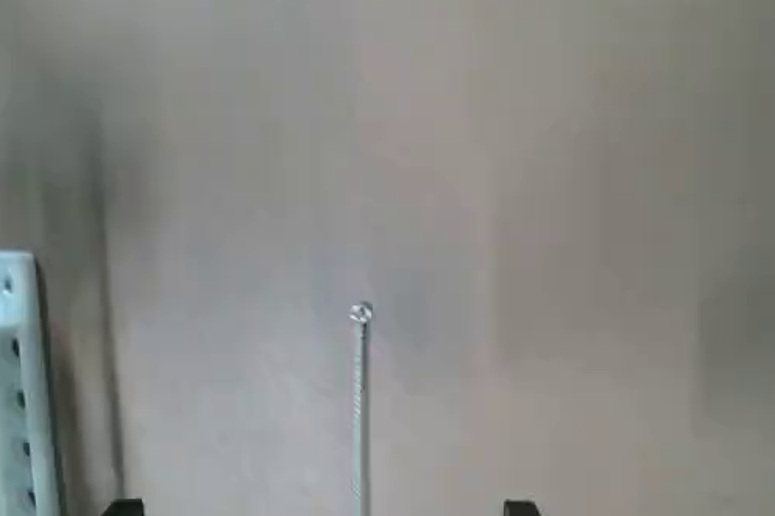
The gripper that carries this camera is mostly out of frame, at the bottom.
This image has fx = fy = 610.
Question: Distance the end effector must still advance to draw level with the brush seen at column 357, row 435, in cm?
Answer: 7.7 centimetres

